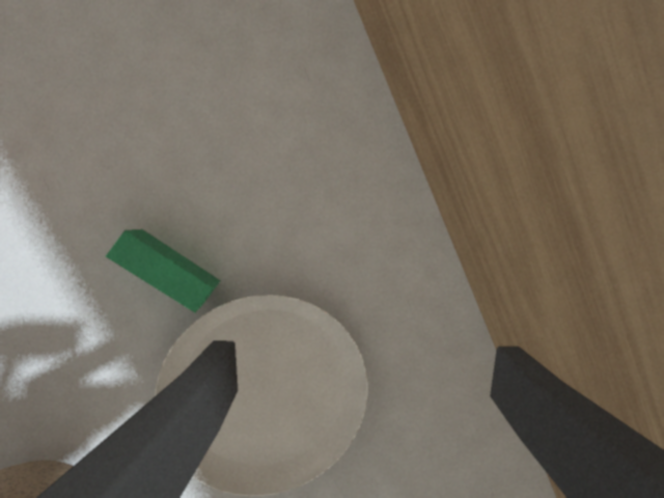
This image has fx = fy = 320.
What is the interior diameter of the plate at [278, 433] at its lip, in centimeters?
22.2

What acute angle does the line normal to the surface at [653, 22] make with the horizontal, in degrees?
0

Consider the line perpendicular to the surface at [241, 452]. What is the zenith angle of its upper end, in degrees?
0

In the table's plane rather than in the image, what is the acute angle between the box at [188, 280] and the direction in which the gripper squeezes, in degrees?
36

